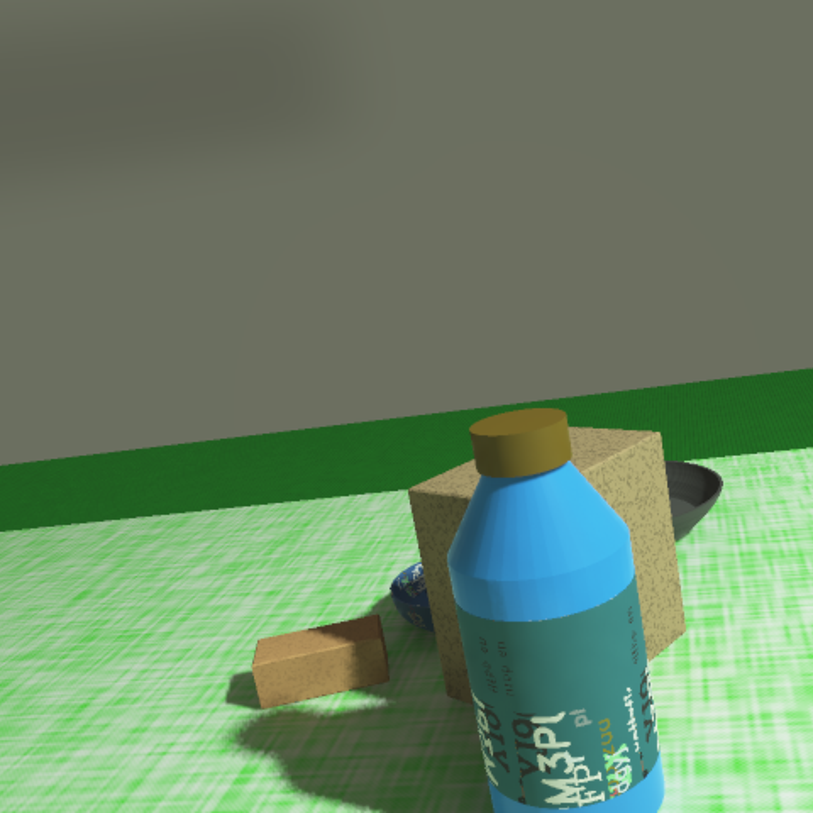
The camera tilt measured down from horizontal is 12°.
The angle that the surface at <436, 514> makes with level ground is 90°.
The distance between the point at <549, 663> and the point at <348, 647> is 16 cm.
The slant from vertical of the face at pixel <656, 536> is 0°.
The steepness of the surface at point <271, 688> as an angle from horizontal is 90°.
